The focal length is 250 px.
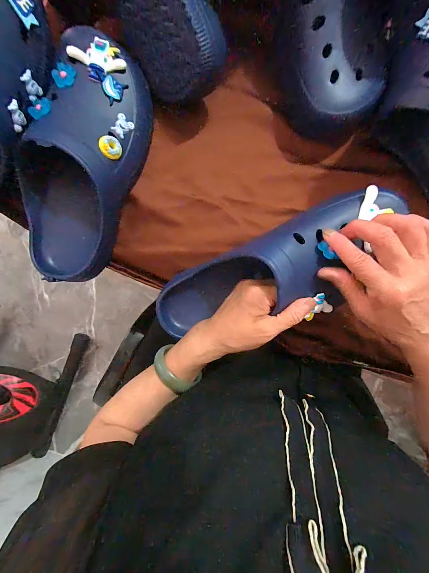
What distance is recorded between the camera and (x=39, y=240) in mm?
315

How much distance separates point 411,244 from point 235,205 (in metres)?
0.20

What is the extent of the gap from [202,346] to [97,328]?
821mm

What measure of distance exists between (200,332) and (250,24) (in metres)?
0.36

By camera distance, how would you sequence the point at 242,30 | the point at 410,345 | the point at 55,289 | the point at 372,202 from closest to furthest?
the point at 410,345, the point at 372,202, the point at 242,30, the point at 55,289

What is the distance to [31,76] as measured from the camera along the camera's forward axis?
0.877 ft

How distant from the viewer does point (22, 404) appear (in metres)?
0.74

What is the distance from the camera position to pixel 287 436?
21.5 cm

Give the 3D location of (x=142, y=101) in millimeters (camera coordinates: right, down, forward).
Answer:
(-89, -226, 309)

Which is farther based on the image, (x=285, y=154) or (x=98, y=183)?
(x=285, y=154)

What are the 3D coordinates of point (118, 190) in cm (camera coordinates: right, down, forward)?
(-11.2, -11.2, 29.4)

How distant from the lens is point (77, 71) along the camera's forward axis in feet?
0.92

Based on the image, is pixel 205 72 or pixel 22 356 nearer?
pixel 205 72

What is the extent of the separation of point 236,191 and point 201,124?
0.332 ft

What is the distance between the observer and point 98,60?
0.28 meters

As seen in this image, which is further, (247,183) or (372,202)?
(247,183)

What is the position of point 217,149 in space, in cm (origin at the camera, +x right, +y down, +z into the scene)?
(0.4, -18.4, 34.0)

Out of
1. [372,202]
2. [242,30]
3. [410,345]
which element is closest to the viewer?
[410,345]

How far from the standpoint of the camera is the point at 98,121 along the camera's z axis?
0.28 meters

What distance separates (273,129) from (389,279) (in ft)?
0.81

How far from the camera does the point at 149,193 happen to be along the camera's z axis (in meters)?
0.34

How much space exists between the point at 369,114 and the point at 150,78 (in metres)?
0.27

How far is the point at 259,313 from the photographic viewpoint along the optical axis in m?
0.25
